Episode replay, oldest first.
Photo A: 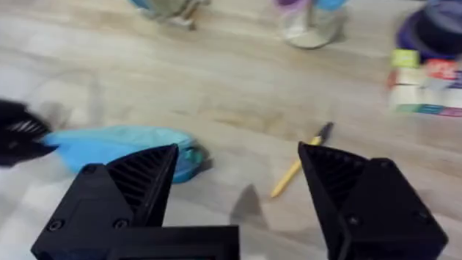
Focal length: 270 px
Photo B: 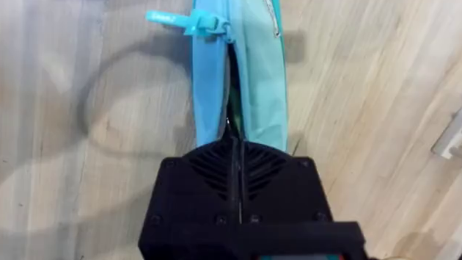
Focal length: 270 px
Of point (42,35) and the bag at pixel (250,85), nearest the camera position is the bag at pixel (250,85).
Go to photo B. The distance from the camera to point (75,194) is 31.5 centimetres.
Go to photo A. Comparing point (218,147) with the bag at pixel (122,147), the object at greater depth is point (218,147).
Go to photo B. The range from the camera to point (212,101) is 21.7 centimetres.
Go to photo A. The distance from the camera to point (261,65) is 47.3 centimetres.
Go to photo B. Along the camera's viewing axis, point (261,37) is 20.3 centimetres out.
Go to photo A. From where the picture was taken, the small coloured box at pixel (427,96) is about 37.4 centimetres away.
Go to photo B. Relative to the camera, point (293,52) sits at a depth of 27.9 centimetres.
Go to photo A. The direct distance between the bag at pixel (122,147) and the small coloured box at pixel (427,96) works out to 43.3 centimetres.
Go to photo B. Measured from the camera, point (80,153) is 29.9 centimetres away.
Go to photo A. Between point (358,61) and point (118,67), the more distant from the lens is point (118,67).
